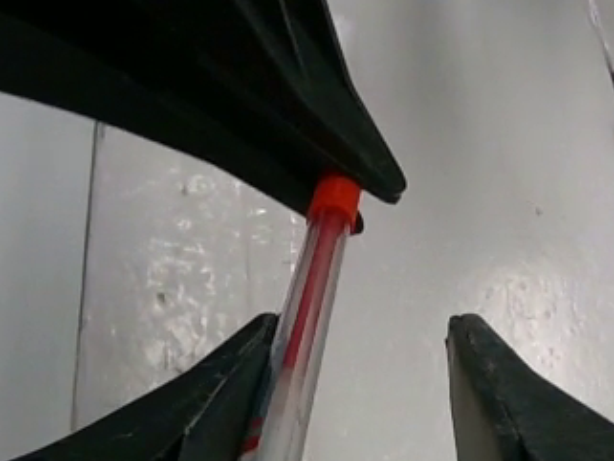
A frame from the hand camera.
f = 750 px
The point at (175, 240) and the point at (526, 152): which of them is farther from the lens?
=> point at (526, 152)
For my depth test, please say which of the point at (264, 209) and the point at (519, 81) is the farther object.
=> point at (519, 81)
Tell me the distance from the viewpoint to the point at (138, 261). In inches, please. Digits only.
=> 16.4
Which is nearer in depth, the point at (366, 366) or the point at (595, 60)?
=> point at (366, 366)
